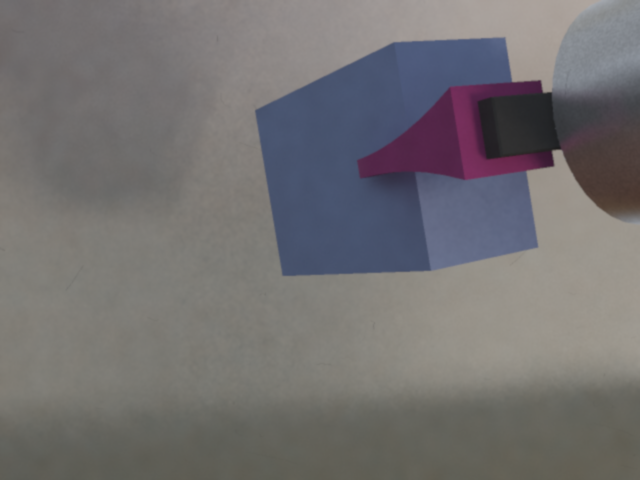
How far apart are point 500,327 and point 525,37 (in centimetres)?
25.0

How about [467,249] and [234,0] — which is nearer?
[467,249]

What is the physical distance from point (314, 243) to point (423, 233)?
77mm

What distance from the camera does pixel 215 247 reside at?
0.54m

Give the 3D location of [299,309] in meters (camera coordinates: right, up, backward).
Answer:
(-0.015, -0.052, -0.590)

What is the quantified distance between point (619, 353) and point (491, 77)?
18.12 inches

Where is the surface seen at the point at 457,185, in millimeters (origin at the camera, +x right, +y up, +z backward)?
(47, 19, -273)

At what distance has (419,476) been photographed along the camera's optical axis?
752mm

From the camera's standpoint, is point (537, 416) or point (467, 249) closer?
point (467, 249)

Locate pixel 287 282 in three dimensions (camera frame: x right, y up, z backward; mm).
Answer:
(-23, -31, -571)

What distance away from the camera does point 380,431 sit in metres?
0.70

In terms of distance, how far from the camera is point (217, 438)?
0.68 m

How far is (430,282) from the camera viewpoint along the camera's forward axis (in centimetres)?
58.9

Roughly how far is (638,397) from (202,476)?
398 millimetres

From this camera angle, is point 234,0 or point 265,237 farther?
point 265,237

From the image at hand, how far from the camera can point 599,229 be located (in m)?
0.58

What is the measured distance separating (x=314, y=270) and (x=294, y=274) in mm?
19

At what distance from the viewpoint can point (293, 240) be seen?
35.0 cm

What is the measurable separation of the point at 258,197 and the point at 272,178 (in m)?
0.16

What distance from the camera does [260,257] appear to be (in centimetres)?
55.2

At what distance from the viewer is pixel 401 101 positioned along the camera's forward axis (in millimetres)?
265

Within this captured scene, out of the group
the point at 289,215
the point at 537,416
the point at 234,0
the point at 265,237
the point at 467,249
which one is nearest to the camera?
the point at 467,249

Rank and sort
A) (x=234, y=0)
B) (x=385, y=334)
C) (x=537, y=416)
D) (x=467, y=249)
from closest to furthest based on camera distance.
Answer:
(x=467, y=249) < (x=234, y=0) < (x=385, y=334) < (x=537, y=416)
